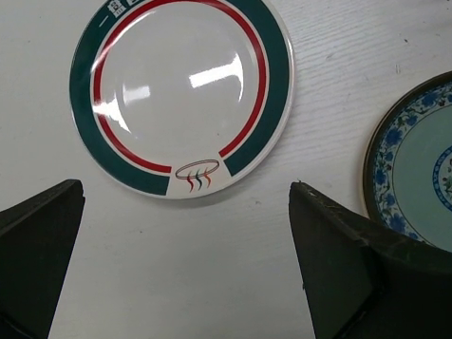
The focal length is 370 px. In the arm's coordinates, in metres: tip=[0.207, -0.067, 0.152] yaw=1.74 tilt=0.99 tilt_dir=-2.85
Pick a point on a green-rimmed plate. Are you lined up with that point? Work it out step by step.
Green-rimmed plate: at (180, 78)
Spot straight below the gripper: (223, 187)
Gap right in the image ≈ -0.036 m
Gap up in the image ≈ 0.086 m
Image right, in the arm's axes = (cos(yaw), sin(yaw)) = (cos(1.74), sin(1.74)) = (-0.168, 0.986)
Image up, in the arm's axes = (-sin(yaw), cos(yaw)) = (-0.986, -0.168)
Move = gap right × image right + gap up × image up = -0.036 × (-0.168, 0.986) + 0.086 × (-0.986, -0.168) = (-0.079, -0.050) m
Target = tip + move = (0.207, -0.067) + (-0.079, -0.050) = (0.128, -0.117) m
Distance to move = √((-0.079)² + (-0.050)²) = 0.093 m
Lined up (within 0.02 m)? 0.093 ≥ 0.02, so no
